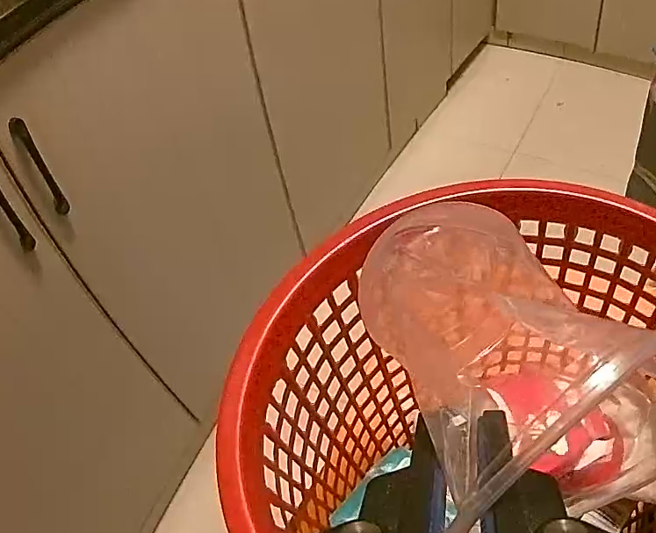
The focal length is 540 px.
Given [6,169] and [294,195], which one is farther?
[294,195]

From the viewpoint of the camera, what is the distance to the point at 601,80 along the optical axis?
1.498 meters

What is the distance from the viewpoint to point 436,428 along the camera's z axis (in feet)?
0.321

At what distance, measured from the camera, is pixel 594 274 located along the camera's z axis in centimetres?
22.0

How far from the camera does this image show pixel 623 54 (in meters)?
1.470

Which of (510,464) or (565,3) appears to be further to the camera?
(565,3)

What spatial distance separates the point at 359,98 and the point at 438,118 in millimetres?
460

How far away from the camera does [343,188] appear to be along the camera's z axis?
115.8cm

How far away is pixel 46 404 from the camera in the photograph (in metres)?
0.595

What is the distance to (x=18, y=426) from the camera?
0.557 metres

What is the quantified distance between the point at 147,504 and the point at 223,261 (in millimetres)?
427

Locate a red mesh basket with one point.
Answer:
(306,371)

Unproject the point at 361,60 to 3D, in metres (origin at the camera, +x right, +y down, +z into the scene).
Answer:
(0.053, -0.416, 1.038)

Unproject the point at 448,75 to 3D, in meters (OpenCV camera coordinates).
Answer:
(0.332, -0.565, 1.486)

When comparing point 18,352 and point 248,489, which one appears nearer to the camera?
point 248,489

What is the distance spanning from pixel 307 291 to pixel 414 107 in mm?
1238

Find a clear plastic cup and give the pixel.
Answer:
[499, 318]

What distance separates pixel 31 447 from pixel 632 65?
1.855 metres

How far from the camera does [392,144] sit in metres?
1.309
